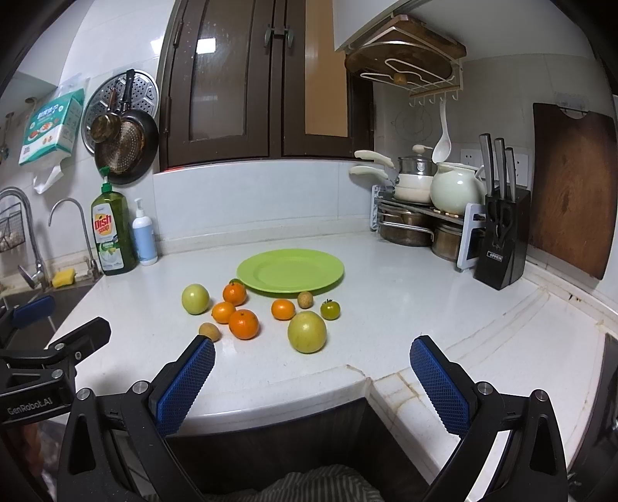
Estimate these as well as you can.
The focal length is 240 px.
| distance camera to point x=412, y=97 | 61 centimeters |
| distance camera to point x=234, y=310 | 33 centimeters |
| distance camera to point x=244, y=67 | 56 centimeters |
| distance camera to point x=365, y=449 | 26 centimeters |
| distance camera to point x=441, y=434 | 16 centimeters |
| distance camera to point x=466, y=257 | 48 centimeters |
